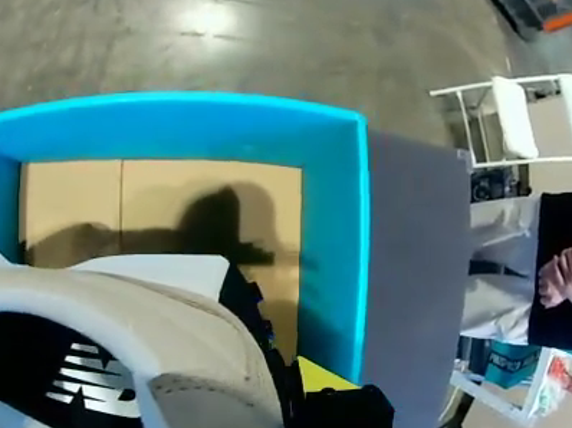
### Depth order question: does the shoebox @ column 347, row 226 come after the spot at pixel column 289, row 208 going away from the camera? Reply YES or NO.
NO

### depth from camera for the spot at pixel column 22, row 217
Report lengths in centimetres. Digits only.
26.2

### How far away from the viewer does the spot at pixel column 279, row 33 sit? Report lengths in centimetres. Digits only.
122.1

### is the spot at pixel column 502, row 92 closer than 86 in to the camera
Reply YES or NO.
YES

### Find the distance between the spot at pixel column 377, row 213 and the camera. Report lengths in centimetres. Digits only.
41.1

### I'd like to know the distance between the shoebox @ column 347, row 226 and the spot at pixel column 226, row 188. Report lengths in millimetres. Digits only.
150

